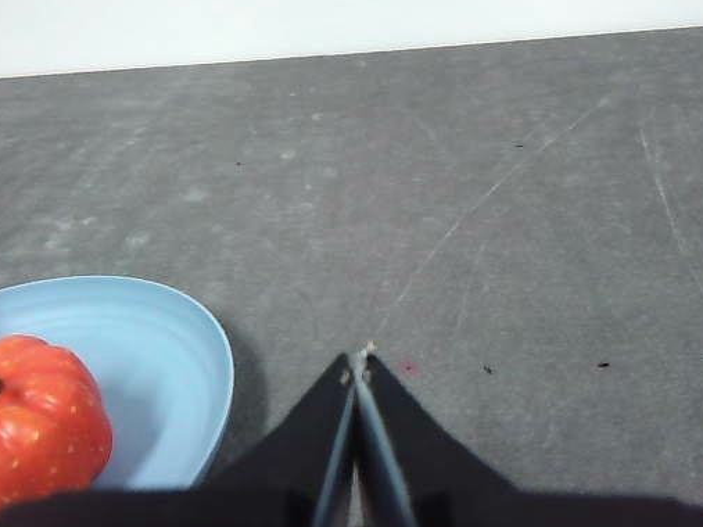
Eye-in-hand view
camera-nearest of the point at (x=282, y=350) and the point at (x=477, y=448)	The point at (x=477, y=448)
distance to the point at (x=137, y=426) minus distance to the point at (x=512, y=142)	-8.4 inches
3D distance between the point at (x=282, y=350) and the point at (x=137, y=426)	3.0 inches
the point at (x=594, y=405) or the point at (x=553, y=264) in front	The point at (x=594, y=405)
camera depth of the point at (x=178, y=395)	11.6 inches
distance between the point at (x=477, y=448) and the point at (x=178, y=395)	5.4 inches
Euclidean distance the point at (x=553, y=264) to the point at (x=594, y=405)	4.1 inches
